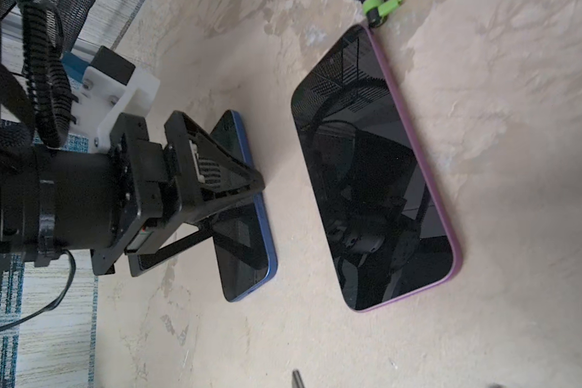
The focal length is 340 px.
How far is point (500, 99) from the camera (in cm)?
15.5
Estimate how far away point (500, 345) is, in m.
0.15
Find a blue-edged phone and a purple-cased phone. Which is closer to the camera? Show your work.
Blue-edged phone: pixel (242, 231), depth: about 28.6 cm
Purple-cased phone: pixel (391, 240), depth: about 18.4 cm
Comparison: 18.4 < 28.6
Closer: purple-cased phone
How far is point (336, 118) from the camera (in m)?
0.22
